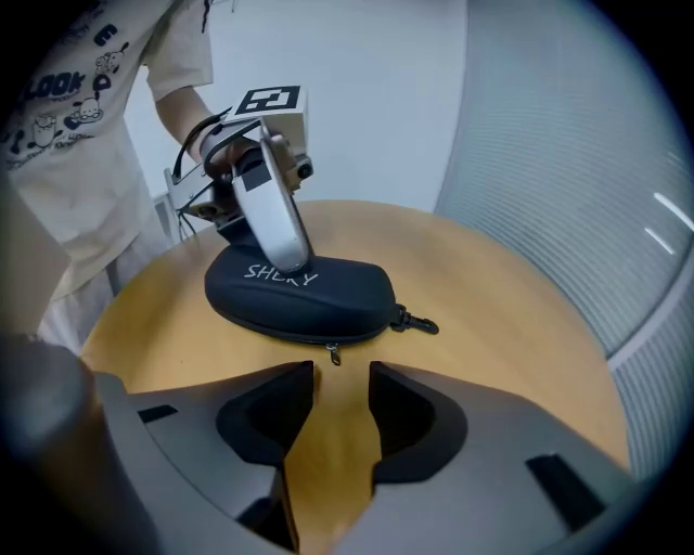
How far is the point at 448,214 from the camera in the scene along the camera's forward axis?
733 mm

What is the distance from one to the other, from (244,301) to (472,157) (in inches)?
35.83

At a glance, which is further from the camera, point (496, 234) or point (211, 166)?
point (496, 234)

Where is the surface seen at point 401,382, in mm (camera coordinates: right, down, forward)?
(25, 48, 66)

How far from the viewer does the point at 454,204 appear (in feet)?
2.221

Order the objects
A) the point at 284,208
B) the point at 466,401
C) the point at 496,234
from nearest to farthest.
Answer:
the point at 466,401 < the point at 284,208 < the point at 496,234

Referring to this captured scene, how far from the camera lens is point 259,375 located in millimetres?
70

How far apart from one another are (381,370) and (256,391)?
0.063 metres

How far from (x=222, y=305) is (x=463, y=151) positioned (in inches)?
38.29

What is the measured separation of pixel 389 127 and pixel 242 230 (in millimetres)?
806

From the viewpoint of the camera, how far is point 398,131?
587 mm

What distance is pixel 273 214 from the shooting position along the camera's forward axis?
3.45 inches

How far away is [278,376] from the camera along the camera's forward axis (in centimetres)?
7.2

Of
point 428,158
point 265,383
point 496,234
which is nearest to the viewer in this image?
point 265,383

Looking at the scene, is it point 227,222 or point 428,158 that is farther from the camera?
point 428,158

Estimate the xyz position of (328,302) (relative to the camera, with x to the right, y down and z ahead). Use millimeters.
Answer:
(-12, 16, 100)

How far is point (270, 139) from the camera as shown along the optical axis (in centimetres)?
9.5

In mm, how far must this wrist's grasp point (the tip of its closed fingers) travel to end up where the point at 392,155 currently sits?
846

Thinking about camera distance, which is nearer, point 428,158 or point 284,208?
point 284,208

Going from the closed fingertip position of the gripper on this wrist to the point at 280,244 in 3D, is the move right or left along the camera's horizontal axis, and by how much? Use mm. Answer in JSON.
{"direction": "left", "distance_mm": 32}

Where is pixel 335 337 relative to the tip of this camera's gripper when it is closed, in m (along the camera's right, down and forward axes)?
(-0.001, -0.012, 0.001)

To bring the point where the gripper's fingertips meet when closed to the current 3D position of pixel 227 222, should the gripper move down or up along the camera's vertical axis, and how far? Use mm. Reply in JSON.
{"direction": "up", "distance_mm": 110}

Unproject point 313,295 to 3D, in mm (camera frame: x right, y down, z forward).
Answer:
(-21, 11, 101)

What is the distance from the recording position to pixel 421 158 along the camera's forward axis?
0.671m

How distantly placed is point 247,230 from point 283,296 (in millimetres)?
106

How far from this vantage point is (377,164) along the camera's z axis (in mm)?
659

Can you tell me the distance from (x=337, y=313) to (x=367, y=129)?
2.608 feet
